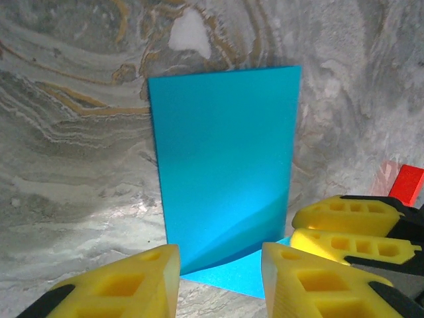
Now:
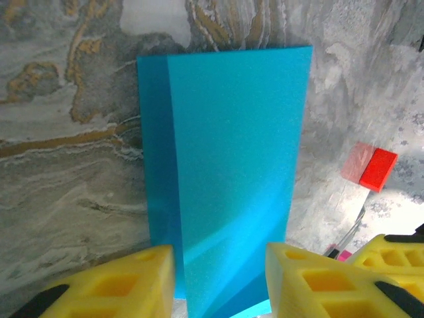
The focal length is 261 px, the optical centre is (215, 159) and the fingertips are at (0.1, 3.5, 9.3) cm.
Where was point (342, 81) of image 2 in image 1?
[343, 92]
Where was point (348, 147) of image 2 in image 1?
[364, 157]
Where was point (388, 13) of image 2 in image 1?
[382, 36]
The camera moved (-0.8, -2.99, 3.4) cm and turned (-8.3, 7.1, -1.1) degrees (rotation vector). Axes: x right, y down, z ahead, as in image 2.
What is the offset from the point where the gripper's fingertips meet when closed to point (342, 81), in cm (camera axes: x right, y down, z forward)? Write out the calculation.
In image 1: (343, 92)
Lens distortion: small
Without the rotation = (343, 92) rotated by (8.3, -7.1, 1.1) degrees = (311, 57)
Parallax in x = 311 - 342 = -31 px
Pixels from centre = 311 - 215 = 96 px
Depth = (focal length × move right - pixels from centre × move ahead) / parallax = (261 × (-0.8) - 96 × 3.4) / (-31) = (-208.8 - 326.4) / (-31) = -535.2 / (-31) = 17.3 cm
Right of the camera ≈ 8.6 cm
Down from the camera ≈ -5.2 cm
From the fingertips = (right, down, depth) - fingertips = (8.6, -5.2, 17.3) - (0.1, 3.5, 9.3) = (8.5, -8.7, 8.0) cm
Would the fingertips close on that exact spot? no
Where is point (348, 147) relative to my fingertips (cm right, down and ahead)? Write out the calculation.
In image 1: (364, 157)
Lens distortion: small
Without the rotation = (364, 157) rotated by (8.3, -7.1, 1.1) degrees = (325, 123)
Parallax in y = 123 - 147 = -24 px
Pixels from centre = 123 - 159 = -36 px
Depth = (focal length × move down - pixels from centre × move ahead) / parallax = (261 × (-2.99) - (-36) × 3.4) / (-24) = (-780.39 - (-122.4)) / (-24) = -657.99 / (-24) = 27.4 cm
Right of the camera ≈ 14.2 cm
Down from the camera ≈ -1.3 cm
From the fingertips = (right, down, depth) - fingertips = (14.2, -1.3, 27.4) - (0.1, 3.5, 9.3) = (14.1, -4.8, 18.1) cm
Would the fingertips close on that exact spot? no
